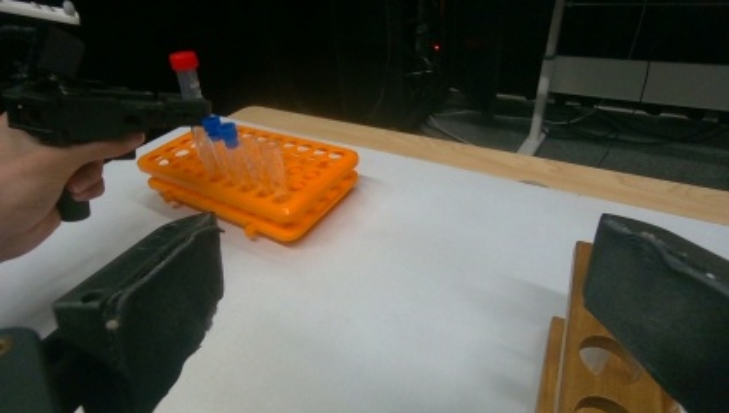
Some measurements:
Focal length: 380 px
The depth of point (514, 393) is 0.232 m.
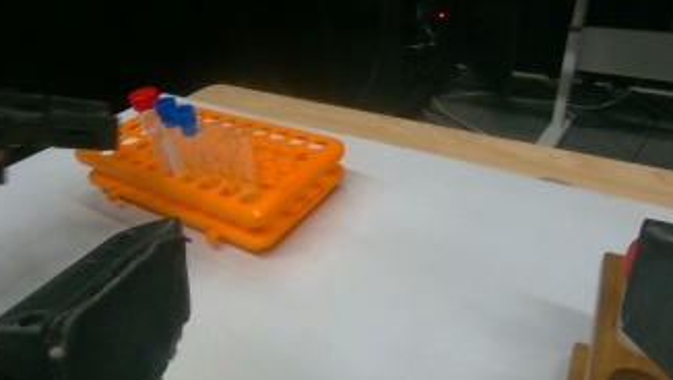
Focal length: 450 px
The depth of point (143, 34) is 1.354 m.
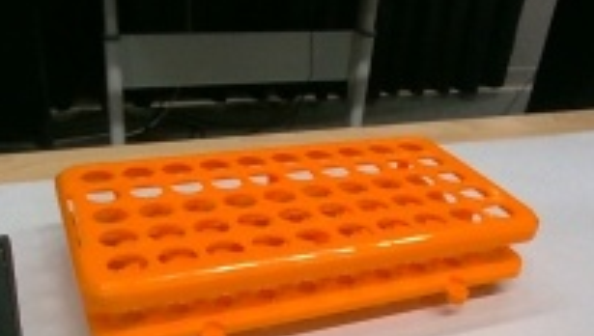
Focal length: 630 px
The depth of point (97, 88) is 2.191 m.
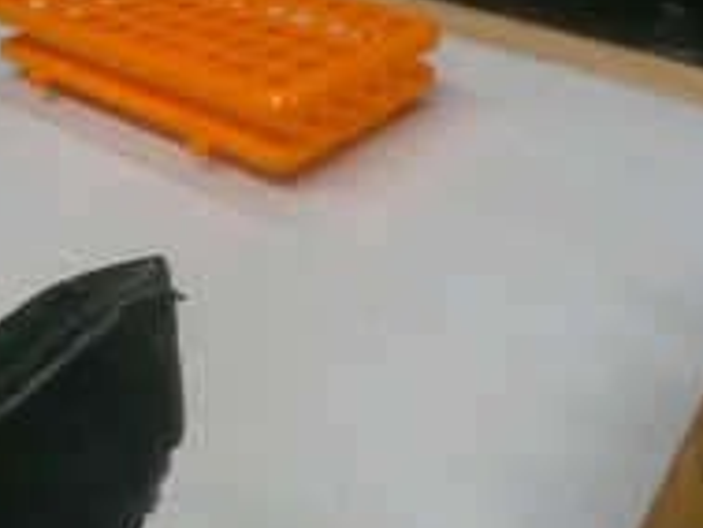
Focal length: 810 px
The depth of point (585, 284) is 0.315 m.
